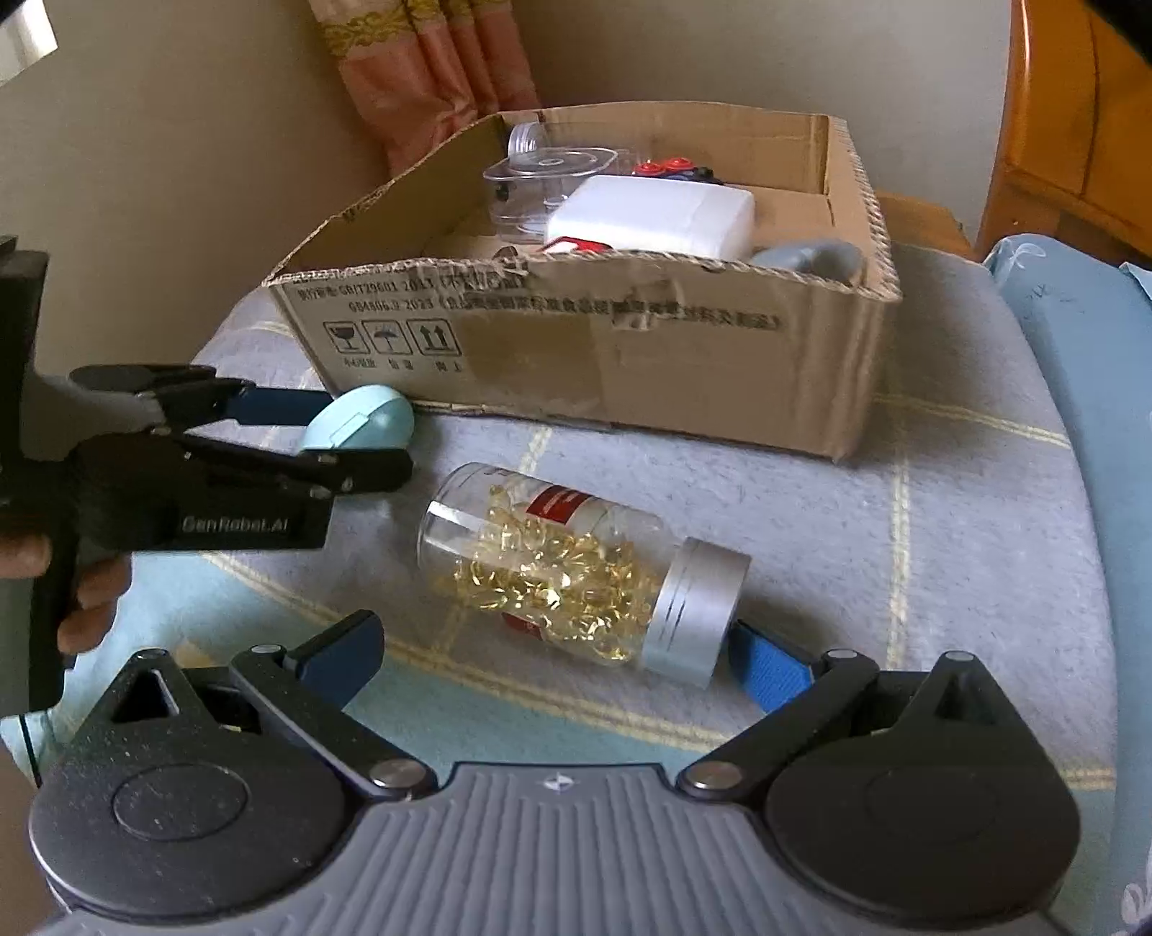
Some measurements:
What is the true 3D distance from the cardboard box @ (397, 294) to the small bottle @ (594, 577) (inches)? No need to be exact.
about 5 in

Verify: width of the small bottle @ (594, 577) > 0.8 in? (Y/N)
Y

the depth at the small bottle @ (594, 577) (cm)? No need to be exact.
about 14 cm

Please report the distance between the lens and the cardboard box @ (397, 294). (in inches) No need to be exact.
about 7 in

